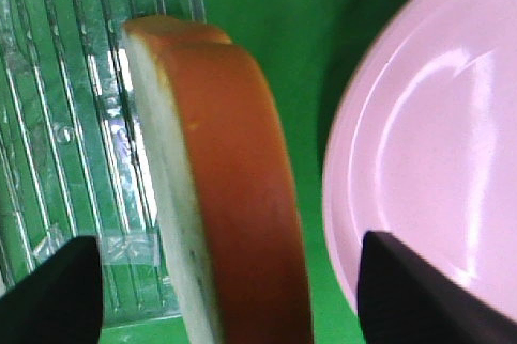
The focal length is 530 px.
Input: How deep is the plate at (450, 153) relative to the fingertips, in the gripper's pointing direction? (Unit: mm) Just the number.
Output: 105
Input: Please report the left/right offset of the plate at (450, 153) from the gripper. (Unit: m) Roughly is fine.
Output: 0.10 right
